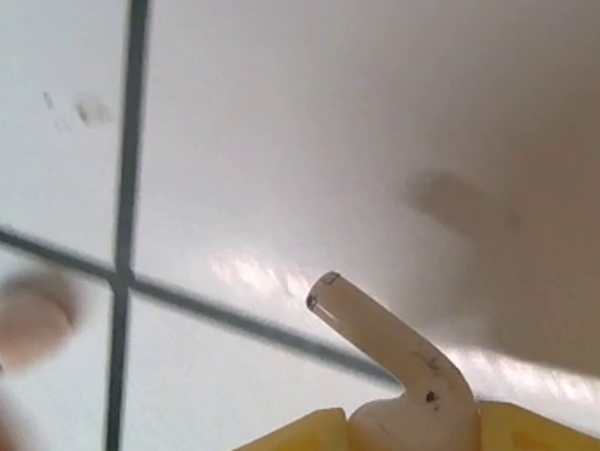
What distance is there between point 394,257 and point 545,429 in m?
0.036

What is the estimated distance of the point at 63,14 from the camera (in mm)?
115

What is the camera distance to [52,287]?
0.137 metres

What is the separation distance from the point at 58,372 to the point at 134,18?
74mm

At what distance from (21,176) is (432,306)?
7.8 cm

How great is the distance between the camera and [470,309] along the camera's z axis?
0.104 metres

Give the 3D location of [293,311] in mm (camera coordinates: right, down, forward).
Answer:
(-1, 14, 117)

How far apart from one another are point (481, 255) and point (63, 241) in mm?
77

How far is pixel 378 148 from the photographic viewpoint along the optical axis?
0.331ft

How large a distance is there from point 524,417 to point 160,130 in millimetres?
72

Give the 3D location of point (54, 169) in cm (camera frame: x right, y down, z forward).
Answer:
(-4.3, -1.0, 12.7)

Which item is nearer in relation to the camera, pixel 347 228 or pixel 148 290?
pixel 347 228

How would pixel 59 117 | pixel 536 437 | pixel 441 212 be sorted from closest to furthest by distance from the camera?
pixel 536 437 < pixel 441 212 < pixel 59 117

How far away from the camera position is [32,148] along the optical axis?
0.419 ft

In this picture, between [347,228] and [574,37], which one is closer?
[574,37]

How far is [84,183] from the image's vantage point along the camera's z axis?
12.6cm

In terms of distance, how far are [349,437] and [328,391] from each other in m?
0.035

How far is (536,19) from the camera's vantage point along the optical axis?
8.6 centimetres

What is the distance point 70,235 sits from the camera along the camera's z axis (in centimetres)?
13.1

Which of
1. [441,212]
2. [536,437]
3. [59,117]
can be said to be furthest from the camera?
[59,117]

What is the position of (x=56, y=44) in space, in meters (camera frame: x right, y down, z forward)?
(-0.040, -0.030, 0.118)

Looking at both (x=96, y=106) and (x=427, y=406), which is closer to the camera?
(x=427, y=406)

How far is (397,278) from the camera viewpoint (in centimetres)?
10.7
